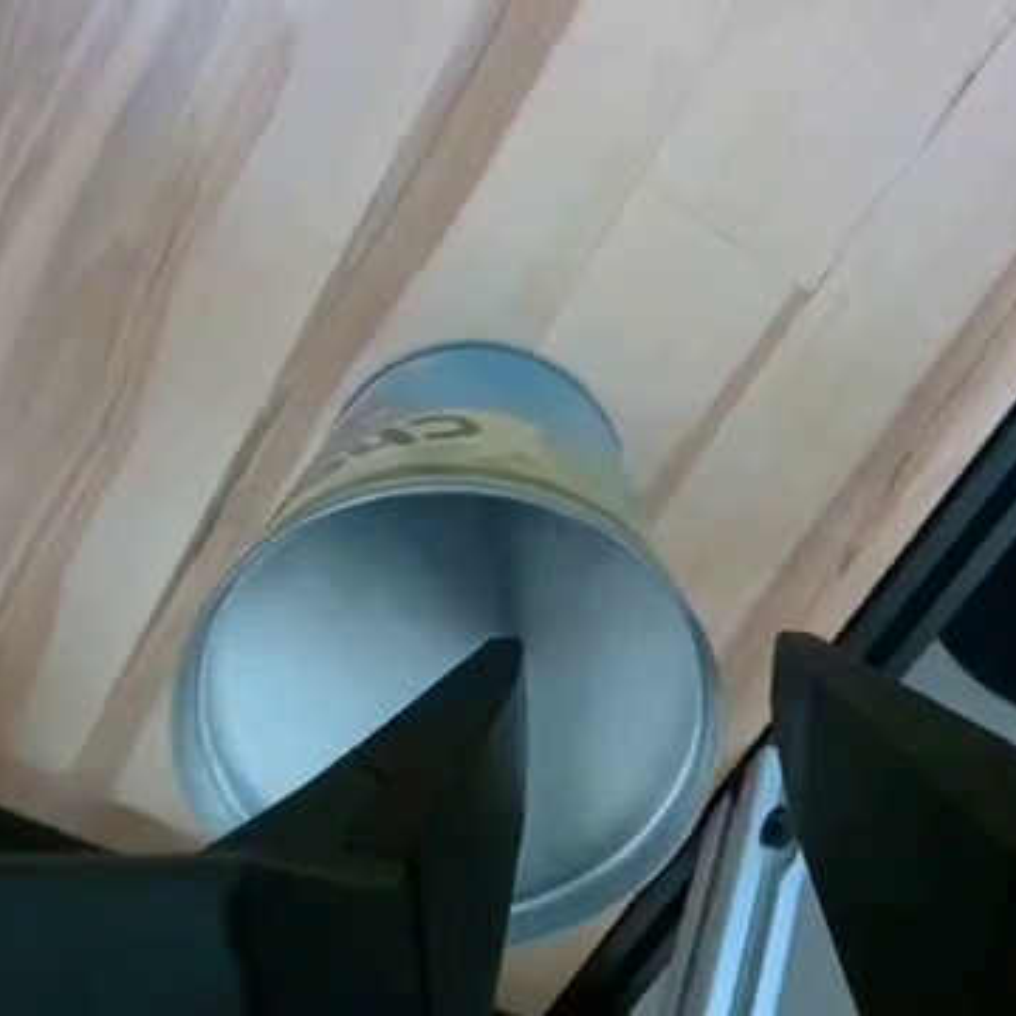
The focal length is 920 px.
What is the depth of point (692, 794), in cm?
11.9
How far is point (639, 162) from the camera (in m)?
0.182
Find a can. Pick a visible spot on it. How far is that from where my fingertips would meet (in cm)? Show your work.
Where the fingertips would meet: pixel (650, 678), depth ~ 11.0 cm
Can: pixel (452, 537), depth ~ 10.5 cm
Ahead = object depth - fingertip depth = 10.5 - 11.0 = -0.5 cm
Right of the fingertips ~ -2.3 cm
Down from the fingertips ~ -1.7 cm
Total distance = sqrt(ahead**2 + right**2 + down**2) = sqrt((-0.5)**2 + (-2.3)**2 + (-1.7)**2) = 2.9 cm
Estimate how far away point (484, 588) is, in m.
0.107
